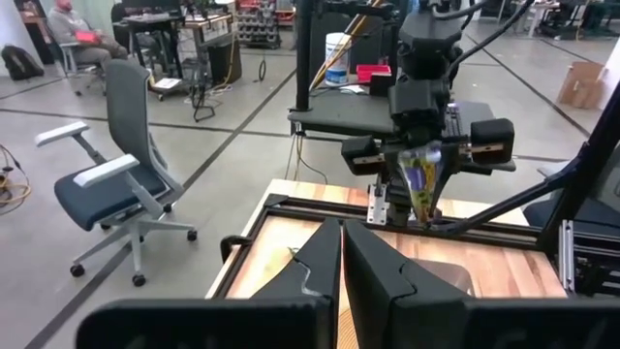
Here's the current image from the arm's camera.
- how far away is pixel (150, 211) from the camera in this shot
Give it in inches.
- About 64.3 in from the camera.
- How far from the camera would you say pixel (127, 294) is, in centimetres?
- The camera is 165.4 cm from pixel (127, 294).
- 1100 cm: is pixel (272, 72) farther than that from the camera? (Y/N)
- N.
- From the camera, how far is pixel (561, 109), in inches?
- About 146.3 in from the camera.
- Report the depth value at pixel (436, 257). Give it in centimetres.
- About 76.4 cm.
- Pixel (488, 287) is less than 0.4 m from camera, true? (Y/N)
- N.
